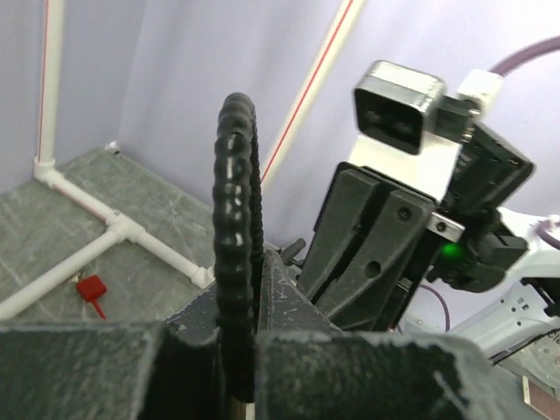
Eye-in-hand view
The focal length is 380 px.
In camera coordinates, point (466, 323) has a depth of 54.8 centimeters.
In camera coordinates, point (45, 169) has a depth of 68.6 centimeters.
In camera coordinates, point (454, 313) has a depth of 87.1 centimeters.
